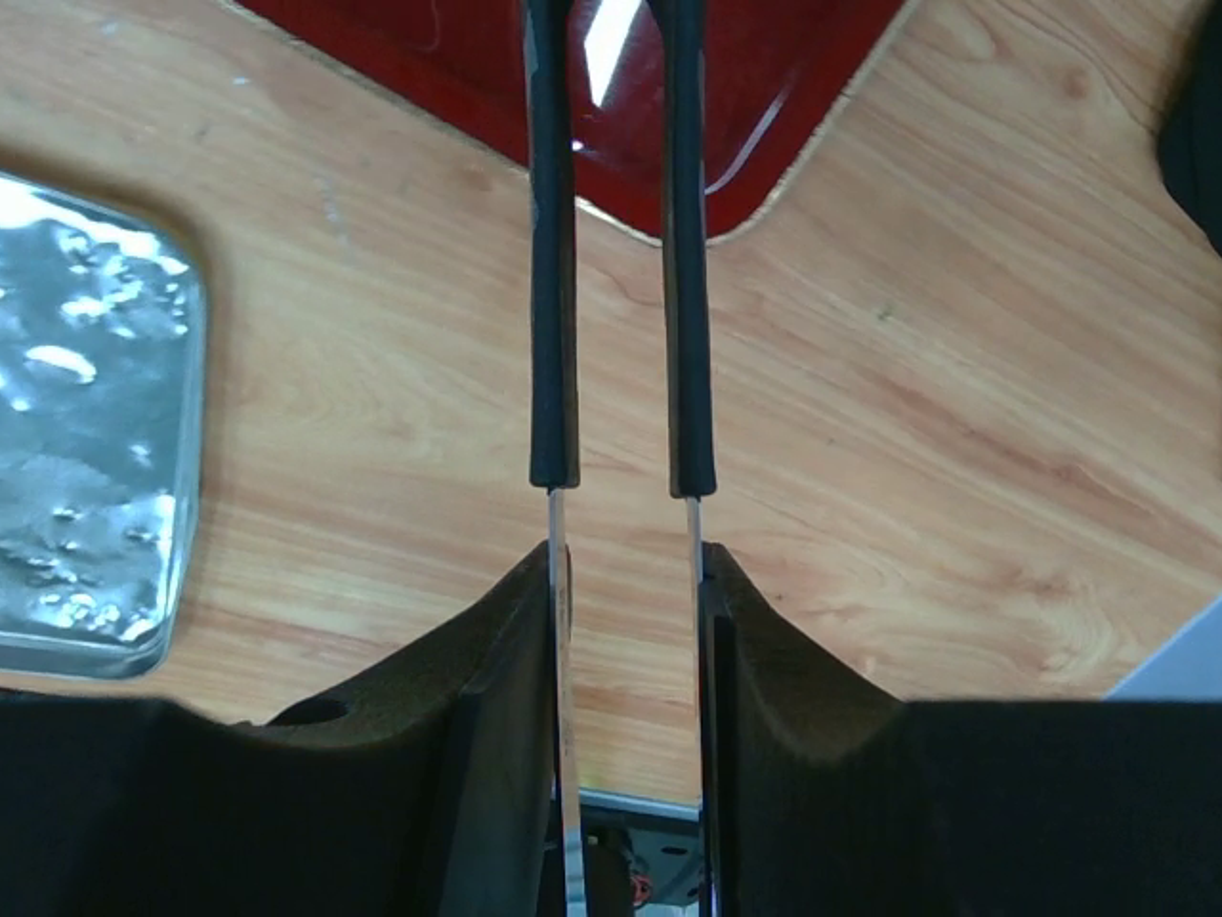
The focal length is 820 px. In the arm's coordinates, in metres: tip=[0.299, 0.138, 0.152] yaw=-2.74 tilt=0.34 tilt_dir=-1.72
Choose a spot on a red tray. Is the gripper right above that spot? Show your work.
Red tray: pixel (432, 48)
Going straight down, the gripper lands at: (569, 288)
Offset right in the image ≈ -0.032 m
Offset up in the image ≈ 0.071 m
Image right, in the arm's axes = (cos(yaw), sin(yaw)) = (cos(-2.74), sin(-2.74)) = (-0.920, -0.391)
Image up, in the arm's axes = (-sin(yaw), cos(yaw)) = (0.391, -0.920)
Move = offset right × image right + offset up × image up = -0.032 × (-0.920, -0.391) + 0.071 × (0.391, -0.920) = (0.057, -0.053) m
New position = tip + move = (0.299, 0.138) + (0.057, -0.053) = (0.356, 0.085) m
Length of the move = √(0.057² + (-0.053)²) = 0.078 m
Lined up (within 0.02 m)? 0.078 ≥ 0.02, so no
